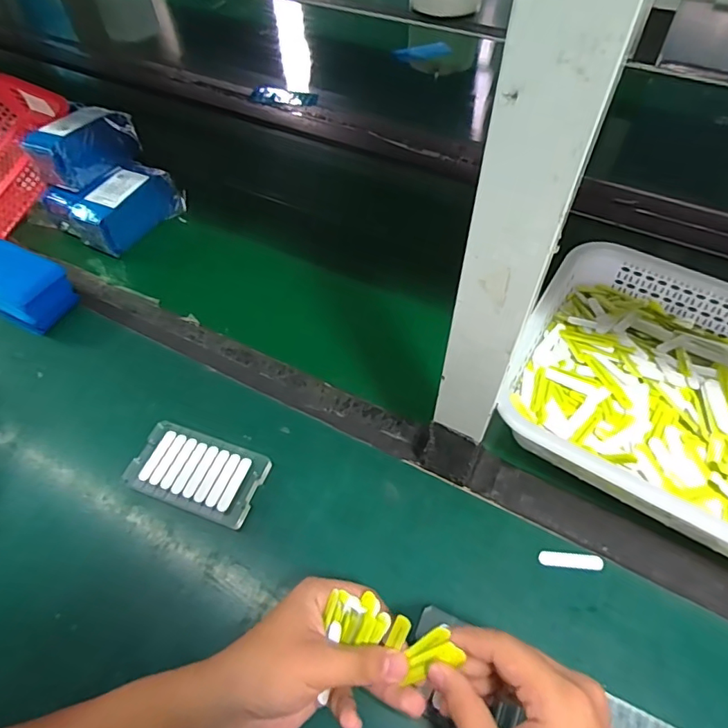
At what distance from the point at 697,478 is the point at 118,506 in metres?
0.502

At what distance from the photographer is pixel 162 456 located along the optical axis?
486mm

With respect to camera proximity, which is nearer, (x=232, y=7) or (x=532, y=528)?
(x=532, y=528)

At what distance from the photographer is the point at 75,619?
42.2 centimetres

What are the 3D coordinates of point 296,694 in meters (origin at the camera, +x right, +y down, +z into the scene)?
(-0.041, 0.204, 0.322)

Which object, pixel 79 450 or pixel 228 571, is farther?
pixel 79 450

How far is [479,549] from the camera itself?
433 mm

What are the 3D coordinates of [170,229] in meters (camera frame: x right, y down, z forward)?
(-0.270, -0.189, 0.700)

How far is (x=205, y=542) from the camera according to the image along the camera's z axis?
449 mm

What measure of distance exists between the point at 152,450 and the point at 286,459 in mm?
129

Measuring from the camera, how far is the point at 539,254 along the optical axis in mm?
234

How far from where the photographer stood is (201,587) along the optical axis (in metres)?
0.428

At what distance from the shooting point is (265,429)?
50.8cm

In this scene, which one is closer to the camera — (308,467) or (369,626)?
(369,626)

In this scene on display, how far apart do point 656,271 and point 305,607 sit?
471 mm

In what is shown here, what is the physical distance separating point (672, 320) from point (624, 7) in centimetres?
45.6

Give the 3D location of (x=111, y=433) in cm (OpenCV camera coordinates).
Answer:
(-25.2, 6.9, 51.1)

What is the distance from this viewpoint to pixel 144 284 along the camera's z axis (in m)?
0.701

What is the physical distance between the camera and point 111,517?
0.465 m

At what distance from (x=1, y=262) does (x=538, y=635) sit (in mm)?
681

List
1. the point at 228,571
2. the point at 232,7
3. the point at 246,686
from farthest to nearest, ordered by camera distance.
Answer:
the point at 232,7 → the point at 228,571 → the point at 246,686

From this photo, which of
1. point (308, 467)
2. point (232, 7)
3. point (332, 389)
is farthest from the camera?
point (232, 7)

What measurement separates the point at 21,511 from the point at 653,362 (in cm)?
60.1
